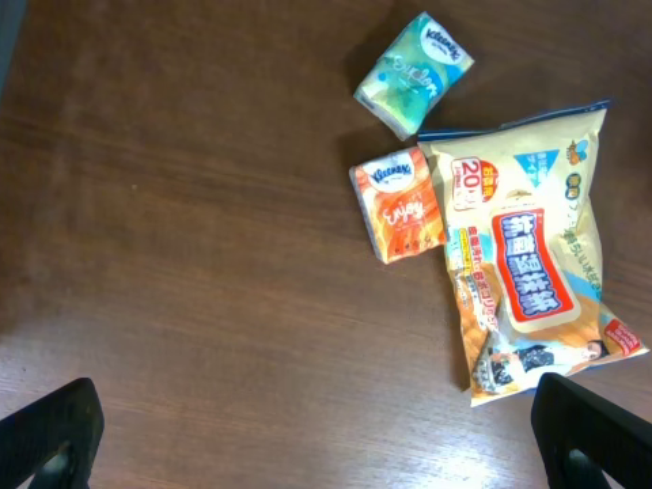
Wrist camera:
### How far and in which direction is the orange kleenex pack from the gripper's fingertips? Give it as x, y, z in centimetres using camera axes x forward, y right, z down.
[22.3, 5.3, -7.7]

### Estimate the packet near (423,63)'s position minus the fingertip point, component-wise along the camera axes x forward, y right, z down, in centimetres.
[21.9, 7.4, -16.4]

